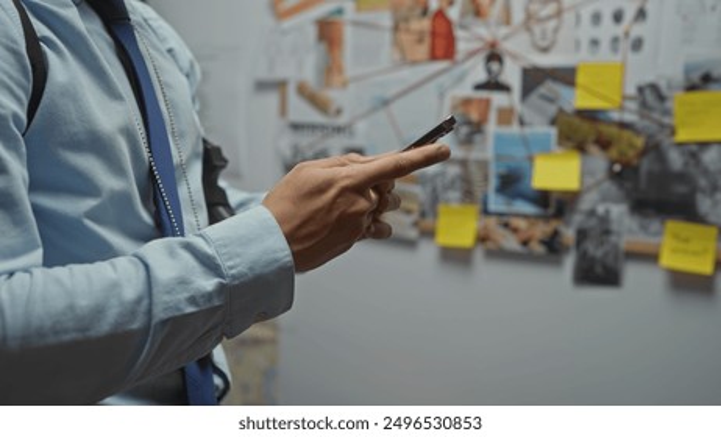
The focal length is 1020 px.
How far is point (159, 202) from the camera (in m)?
0.982
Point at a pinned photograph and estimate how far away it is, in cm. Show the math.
Location: (525, 234)
Opposite edges: (481, 231), (570, 239)
Size in pixels = √((570 − 481)² + (239 − 231)²) = 89 px
True size ≈ 13.2 cm
Distance = focal length × true size ÷ size in pixels = 1020 × 13.2 ÷ 89 = 151.3 cm
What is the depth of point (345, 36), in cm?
162.9
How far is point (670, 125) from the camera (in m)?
1.400
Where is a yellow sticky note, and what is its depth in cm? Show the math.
Location: (689, 247)
Opposite edges: (664, 239), (715, 256)
Size in pixels = √((715 − 664)² + (256 − 239)²) = 54 px
True size ≈ 7.4 cm
Distance = focal length × true size ÷ size in pixels = 1020 × 7.4 ÷ 54 = 139.8 cm
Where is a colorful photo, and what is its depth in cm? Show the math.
Location: (517, 172)
Opposite edges: (512, 214), (523, 128)
Size in pixels = √((523 − 512)² + (214 − 128)²) = 87 px
True size ≈ 12.8 cm
Distance = focal length × true size ÷ size in pixels = 1020 × 12.8 ÷ 87 = 150.1 cm
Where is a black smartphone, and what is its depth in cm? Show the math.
Location: (434, 133)
Opposite edges: (403, 150), (454, 120)
Size in pixels = √((454 − 403)² + (150 − 120)²) = 59 px
True size ≈ 5.6 cm
Distance = focal length × true size ÷ size in pixels = 1020 × 5.6 ÷ 59 = 96.8 cm
